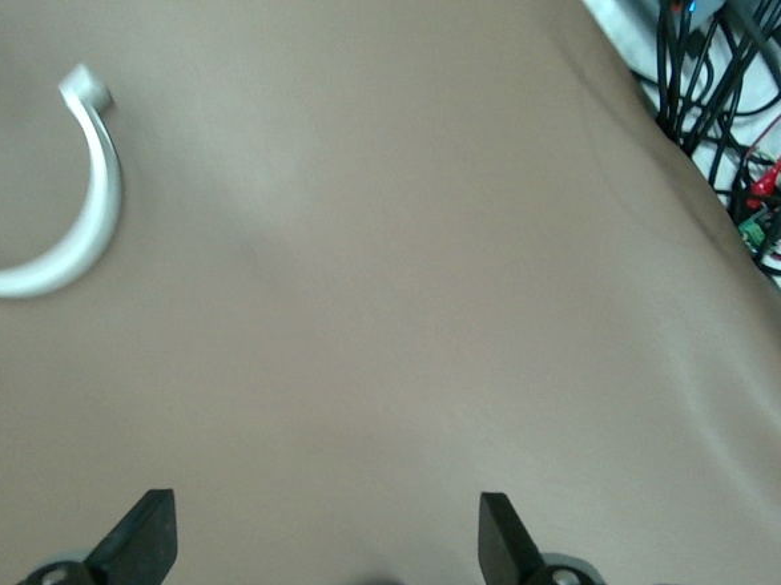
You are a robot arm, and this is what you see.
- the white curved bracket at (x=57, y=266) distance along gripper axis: 22.1 cm
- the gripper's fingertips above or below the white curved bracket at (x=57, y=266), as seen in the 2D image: below
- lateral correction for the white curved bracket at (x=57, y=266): left
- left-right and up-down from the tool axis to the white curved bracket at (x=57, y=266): left: 21.2 cm; up: 8.6 cm
